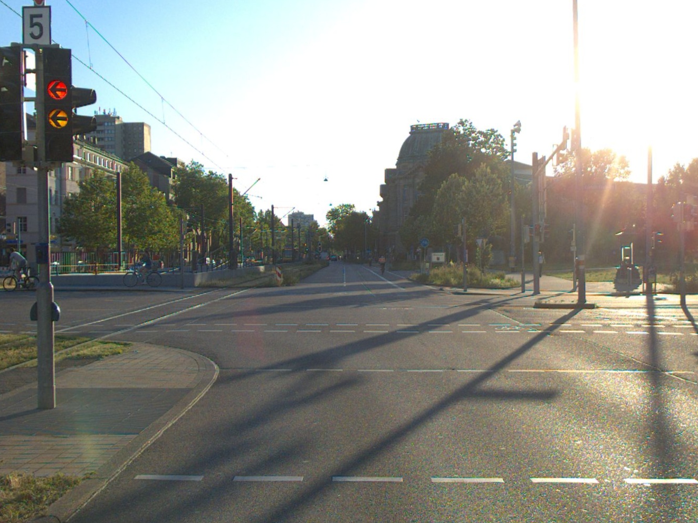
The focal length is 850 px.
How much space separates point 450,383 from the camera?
1062 centimetres

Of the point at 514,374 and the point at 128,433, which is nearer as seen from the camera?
the point at 128,433

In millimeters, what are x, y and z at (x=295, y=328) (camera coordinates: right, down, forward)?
(-1163, 1400, 18628)

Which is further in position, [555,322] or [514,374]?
[555,322]

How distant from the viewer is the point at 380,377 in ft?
36.1

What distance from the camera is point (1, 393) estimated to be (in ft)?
31.9

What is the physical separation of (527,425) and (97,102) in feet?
17.3

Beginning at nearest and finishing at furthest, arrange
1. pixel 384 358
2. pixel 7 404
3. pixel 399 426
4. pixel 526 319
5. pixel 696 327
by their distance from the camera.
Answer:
pixel 399 426 < pixel 7 404 < pixel 384 358 < pixel 696 327 < pixel 526 319

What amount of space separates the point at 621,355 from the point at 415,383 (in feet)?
15.5

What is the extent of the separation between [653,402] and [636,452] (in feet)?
8.51

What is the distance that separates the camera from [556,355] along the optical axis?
13.5 metres

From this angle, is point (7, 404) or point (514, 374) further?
point (514, 374)

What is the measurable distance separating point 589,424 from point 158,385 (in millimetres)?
5171

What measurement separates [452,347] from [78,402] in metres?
7.33

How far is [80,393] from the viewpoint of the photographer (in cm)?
983

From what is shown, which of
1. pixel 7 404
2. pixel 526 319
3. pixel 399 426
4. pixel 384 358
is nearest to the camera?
pixel 399 426

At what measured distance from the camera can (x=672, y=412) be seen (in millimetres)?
8611

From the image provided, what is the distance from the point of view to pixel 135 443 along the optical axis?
7.07 meters

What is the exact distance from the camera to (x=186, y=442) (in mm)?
7217

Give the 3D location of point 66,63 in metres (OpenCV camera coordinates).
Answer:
(-2.77, -1.85, 8.42)

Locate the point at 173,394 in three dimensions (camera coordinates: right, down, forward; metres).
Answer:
(-1.98, 1.42, 9.67)

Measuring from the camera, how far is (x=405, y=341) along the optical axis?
51.7 ft

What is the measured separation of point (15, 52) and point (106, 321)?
45.1 ft
